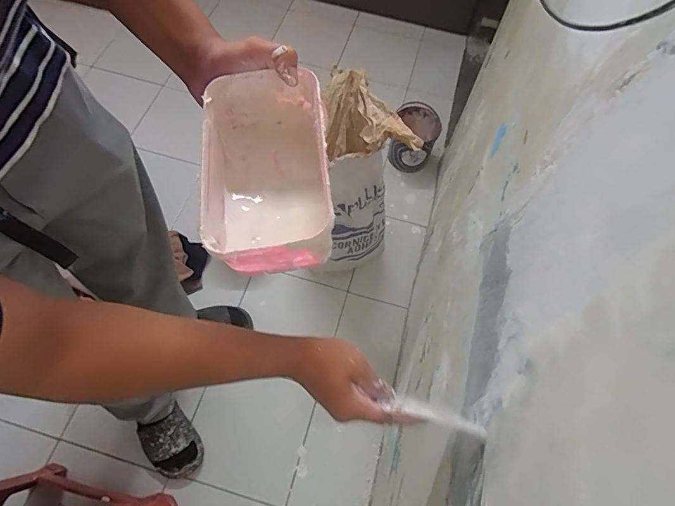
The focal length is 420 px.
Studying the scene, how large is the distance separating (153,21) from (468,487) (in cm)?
56.7

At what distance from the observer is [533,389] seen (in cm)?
36.3

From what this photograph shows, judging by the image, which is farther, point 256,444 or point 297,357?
point 256,444

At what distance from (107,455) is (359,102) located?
1064 mm

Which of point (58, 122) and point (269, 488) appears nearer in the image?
point (58, 122)

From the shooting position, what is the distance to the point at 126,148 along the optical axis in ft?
2.39

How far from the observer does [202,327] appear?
0.43 metres

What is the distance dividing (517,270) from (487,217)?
20.1cm

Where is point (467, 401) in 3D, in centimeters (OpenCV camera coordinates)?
(16.2, 18.6, 52.8)

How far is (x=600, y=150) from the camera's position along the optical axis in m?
0.35

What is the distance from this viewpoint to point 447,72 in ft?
5.73

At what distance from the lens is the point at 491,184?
70.8 centimetres

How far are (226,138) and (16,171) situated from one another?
285mm

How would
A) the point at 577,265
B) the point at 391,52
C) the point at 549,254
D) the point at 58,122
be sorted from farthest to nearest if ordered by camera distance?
1. the point at 391,52
2. the point at 58,122
3. the point at 549,254
4. the point at 577,265

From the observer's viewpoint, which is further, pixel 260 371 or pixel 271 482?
pixel 271 482

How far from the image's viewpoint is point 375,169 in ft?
3.28

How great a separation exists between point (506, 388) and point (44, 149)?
0.62m

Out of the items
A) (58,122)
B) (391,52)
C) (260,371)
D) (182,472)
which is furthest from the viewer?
(391,52)

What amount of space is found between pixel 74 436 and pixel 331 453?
0.67 meters

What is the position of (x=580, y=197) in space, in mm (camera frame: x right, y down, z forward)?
(208, -48, 362)

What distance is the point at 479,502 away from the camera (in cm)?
40.9

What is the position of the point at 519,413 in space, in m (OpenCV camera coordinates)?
(0.161, 0.143, 0.375)

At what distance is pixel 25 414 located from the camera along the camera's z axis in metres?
1.12
